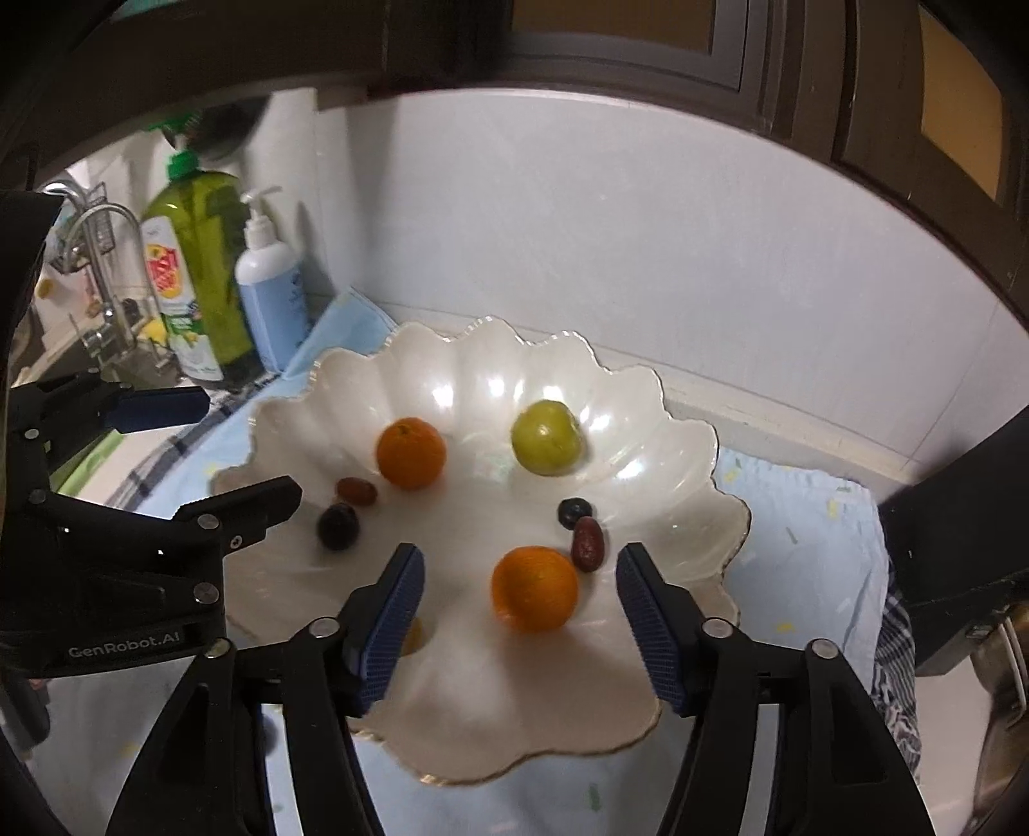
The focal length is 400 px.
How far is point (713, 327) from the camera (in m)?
0.255
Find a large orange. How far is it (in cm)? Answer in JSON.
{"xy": [534, 588], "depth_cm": 17.6}
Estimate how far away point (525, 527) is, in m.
0.241
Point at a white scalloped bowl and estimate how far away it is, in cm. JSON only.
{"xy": [487, 698], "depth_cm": 15.6}
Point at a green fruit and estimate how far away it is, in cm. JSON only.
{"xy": [548, 442], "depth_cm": 24.3}
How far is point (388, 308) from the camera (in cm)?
33.3
